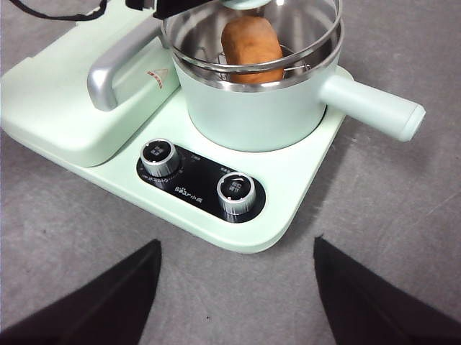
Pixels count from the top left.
For the fingers to point right at the potato @ (251, 42), the wrist-cam view says move up.
The forward distance from the fingertips along the gripper's pointing direction to the potato @ (251, 42) is 0.21 meters.
